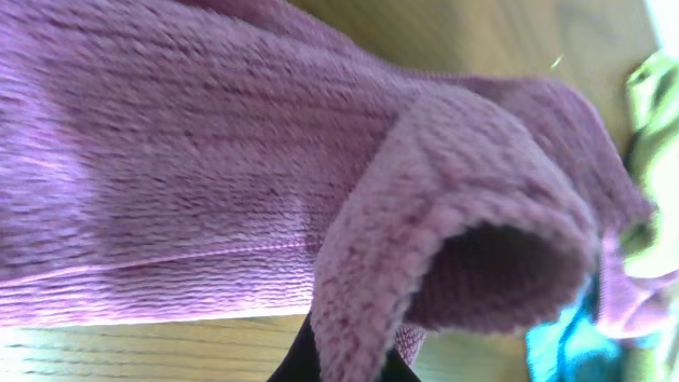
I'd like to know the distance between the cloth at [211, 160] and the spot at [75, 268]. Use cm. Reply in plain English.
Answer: They're about 4.9 cm apart.
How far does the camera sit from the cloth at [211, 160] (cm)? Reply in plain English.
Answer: Its depth is about 11.2 cm.
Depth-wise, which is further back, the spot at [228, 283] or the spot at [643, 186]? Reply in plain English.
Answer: My answer is the spot at [643, 186].
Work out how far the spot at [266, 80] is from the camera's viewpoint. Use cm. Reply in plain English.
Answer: About 11.4 cm.
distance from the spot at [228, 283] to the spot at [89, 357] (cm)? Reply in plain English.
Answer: It's about 5.1 cm.
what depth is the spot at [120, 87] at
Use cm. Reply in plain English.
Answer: Approximately 9.8 cm.
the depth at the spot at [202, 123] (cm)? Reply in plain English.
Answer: 10.9 cm, roughly.
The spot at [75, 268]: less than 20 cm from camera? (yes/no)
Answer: yes
